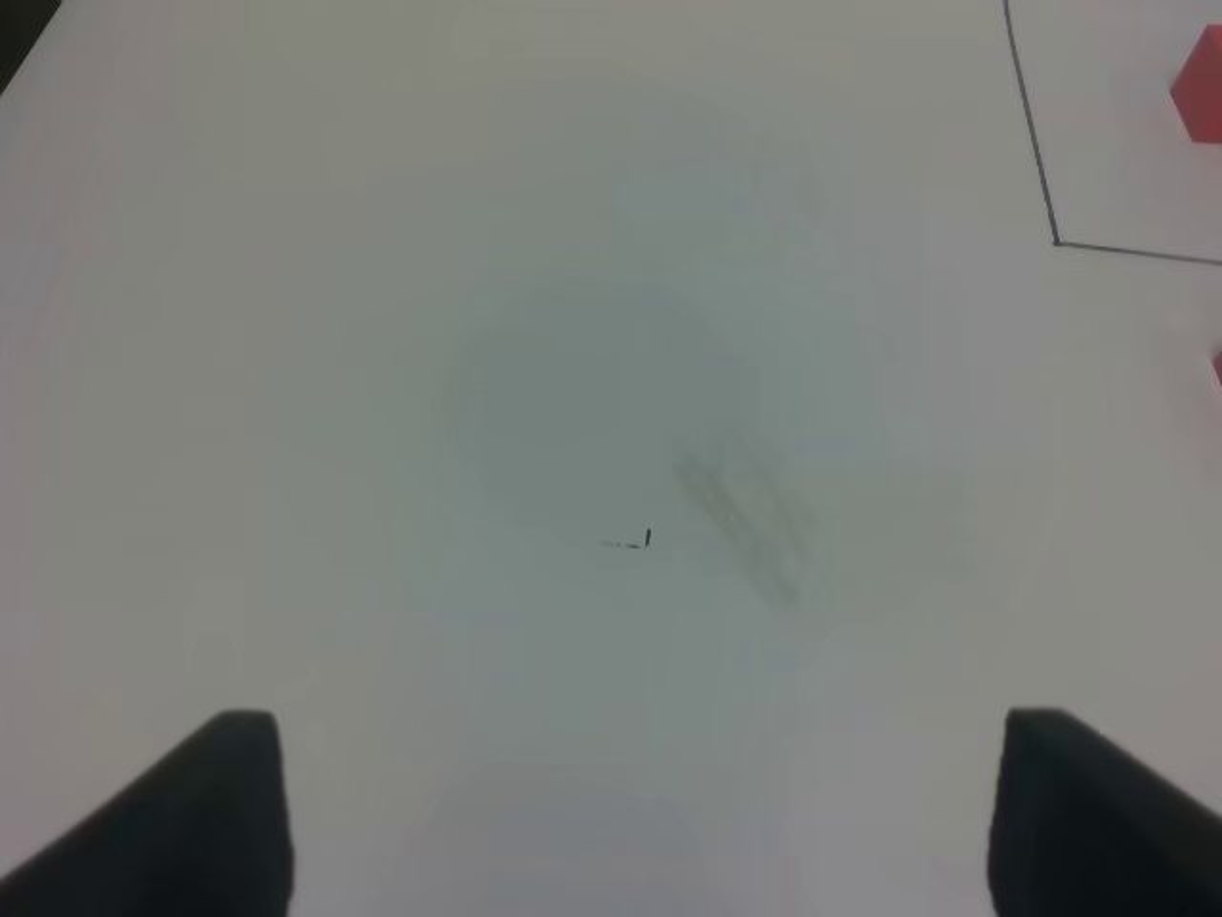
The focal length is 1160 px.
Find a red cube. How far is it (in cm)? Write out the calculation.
Location: (1198, 85)
Edge pixels: (1196, 46), (1196, 140)
Apparent size = 140 − 46 = 94 px
Real size ≈ 5.0 cm
Distance from the camera = focal length × real size / apparent size = 1160 × 5.0 / 94 = 61.7 cm
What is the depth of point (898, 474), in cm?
44.6
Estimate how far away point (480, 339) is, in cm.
47.3
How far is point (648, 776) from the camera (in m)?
0.361
